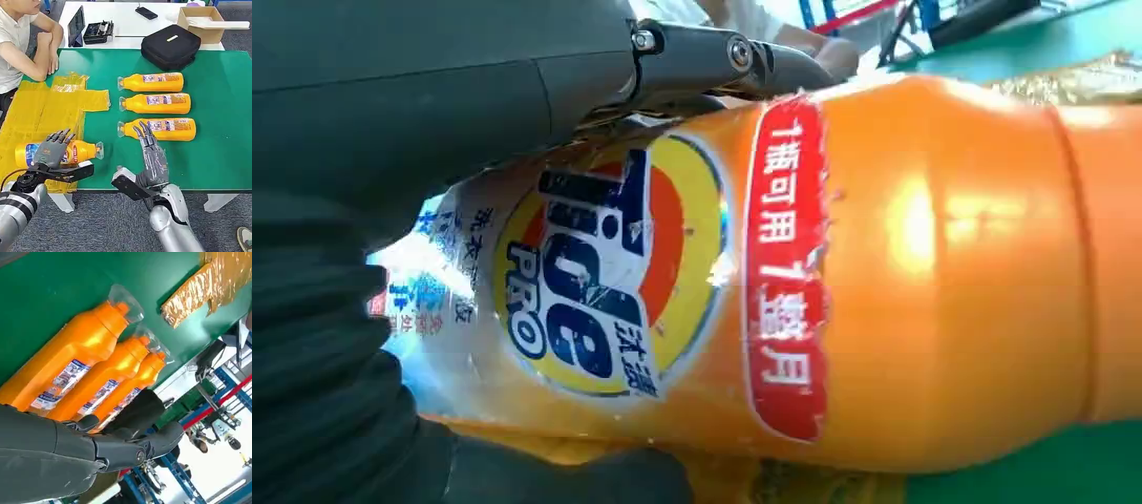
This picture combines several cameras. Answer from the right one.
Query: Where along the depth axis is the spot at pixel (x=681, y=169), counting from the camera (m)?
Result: It's roughly 0.090 m from the lens.
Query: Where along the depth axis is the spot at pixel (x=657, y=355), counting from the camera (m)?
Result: It's roughly 0.091 m from the lens.
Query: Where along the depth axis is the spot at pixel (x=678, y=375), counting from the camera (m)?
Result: It's roughly 0.089 m from the lens.
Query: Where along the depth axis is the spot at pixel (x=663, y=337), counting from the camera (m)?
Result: It's roughly 0.089 m from the lens.
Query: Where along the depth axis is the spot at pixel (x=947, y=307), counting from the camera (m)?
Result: It's roughly 0.067 m from the lens.
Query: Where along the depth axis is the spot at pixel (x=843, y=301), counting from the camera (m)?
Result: It's roughly 0.073 m from the lens.
